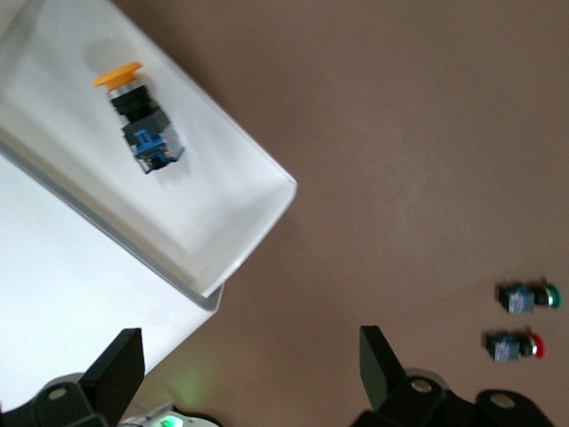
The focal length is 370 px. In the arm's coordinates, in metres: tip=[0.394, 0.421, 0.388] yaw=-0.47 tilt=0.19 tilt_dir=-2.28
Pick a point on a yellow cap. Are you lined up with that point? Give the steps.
Yellow cap: at (119, 76)
Going straight down, the gripper lands at: (268, 219)
Error right in the picture: about -0.114 m
Error up in the picture: about 0.115 m
Picture right, in the arm's axes = (cos(yaw), sin(yaw)) = (cos(-0.47), sin(-0.47)) = (0.892, -0.453)
Picture up, in the arm's axes = (-sin(yaw), cos(yaw)) = (0.453, 0.892)
Move = error right * picture right + error up * picture up = -0.114 * (0.892, -0.453) + 0.115 * (0.453, 0.892) = (-0.050, 0.154) m
Target = tip + move = (0.394, 0.421) + (-0.050, 0.154) = (0.344, 0.575) m
Length of the move = sqrt((-0.050)^2 + 0.154^2) = 0.162 m
Lined up (within 0.02 m)? 0.162 >= 0.02, so no
